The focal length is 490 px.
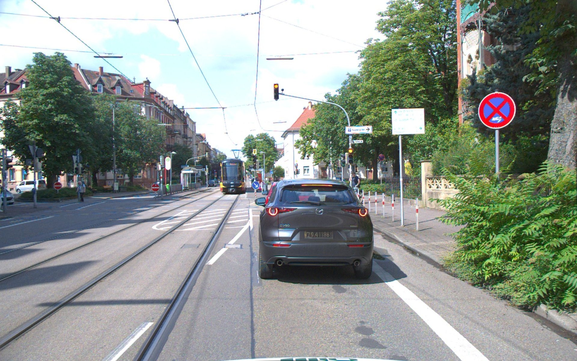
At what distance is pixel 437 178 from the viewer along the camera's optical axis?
20720mm

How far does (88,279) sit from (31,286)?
0.78 metres

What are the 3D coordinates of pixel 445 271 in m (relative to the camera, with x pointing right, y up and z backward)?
(2.74, -1.60, -8.75)

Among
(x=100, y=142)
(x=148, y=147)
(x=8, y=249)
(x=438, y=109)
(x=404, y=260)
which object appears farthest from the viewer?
(x=148, y=147)

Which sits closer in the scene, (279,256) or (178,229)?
(279,256)

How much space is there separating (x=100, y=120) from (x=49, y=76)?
8.58 meters

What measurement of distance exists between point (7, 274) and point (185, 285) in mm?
3501

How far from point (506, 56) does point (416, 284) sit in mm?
7040

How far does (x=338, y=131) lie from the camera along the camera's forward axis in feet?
150

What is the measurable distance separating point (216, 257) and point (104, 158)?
5890 cm

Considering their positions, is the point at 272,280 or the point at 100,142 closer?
the point at 272,280

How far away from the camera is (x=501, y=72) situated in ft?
37.1

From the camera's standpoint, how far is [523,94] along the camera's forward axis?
37.1 feet

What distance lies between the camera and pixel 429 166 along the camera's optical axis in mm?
21875

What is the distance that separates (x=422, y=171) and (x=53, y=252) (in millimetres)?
16174

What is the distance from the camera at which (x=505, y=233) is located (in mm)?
6886

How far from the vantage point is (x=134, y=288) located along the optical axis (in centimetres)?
692

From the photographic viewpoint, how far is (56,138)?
1788 inches

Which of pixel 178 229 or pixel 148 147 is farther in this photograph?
pixel 148 147

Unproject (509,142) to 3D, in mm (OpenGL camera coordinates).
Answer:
(6562, 1005, -14703)

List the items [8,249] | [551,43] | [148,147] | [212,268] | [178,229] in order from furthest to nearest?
[148,147], [178,229], [8,249], [212,268], [551,43]

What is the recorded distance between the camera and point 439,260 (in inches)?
384

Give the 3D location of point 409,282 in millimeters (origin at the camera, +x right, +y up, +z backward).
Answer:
(1813, -1554, -7595)
